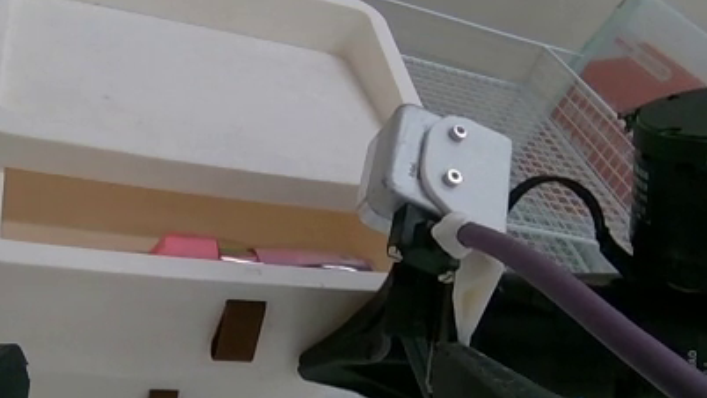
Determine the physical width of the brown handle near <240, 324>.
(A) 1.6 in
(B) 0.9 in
(B)
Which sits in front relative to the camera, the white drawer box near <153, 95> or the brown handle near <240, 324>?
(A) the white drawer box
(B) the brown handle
(B)
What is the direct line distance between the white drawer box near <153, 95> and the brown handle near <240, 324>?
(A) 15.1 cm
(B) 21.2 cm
(A)
